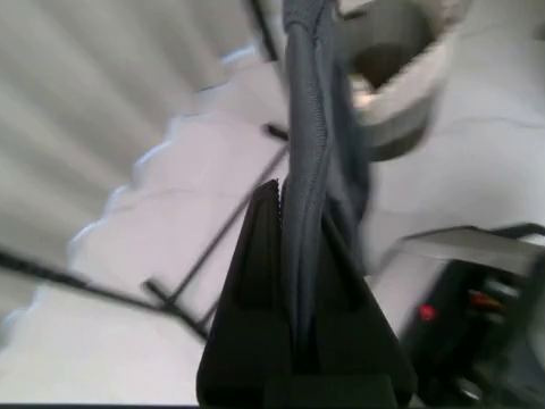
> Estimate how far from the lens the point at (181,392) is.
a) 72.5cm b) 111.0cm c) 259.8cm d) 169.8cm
b)
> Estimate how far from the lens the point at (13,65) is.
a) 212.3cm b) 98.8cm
b)
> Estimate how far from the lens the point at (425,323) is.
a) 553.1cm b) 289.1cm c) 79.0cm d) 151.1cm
c)
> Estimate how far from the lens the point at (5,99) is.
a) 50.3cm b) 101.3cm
b)
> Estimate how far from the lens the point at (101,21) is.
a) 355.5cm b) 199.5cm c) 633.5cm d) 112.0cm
d)
